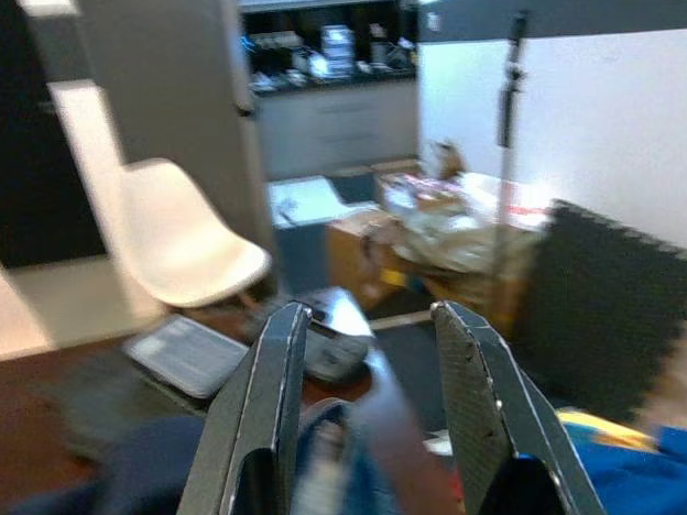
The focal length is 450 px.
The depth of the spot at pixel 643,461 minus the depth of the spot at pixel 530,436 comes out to 0.406 meters.
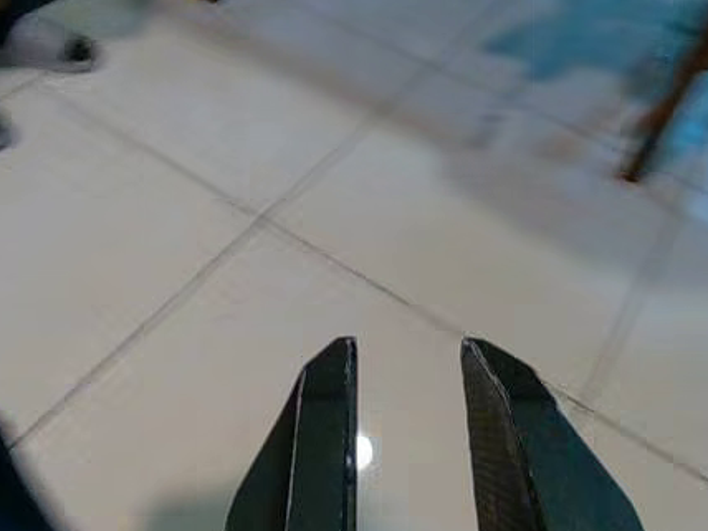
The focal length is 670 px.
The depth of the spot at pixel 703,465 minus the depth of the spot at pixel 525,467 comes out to 0.818 meters.
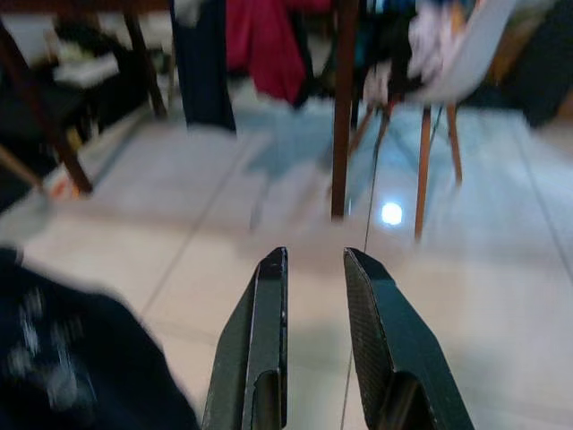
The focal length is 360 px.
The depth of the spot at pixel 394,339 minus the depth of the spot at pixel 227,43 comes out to -0.731 meters.
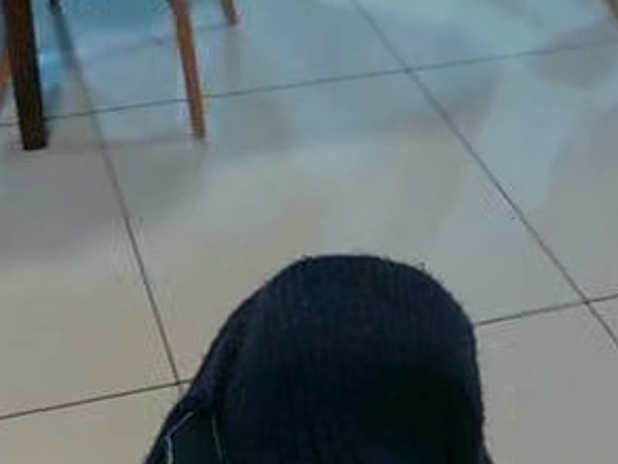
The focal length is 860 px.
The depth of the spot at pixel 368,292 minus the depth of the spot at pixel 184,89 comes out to -1.365 meters.
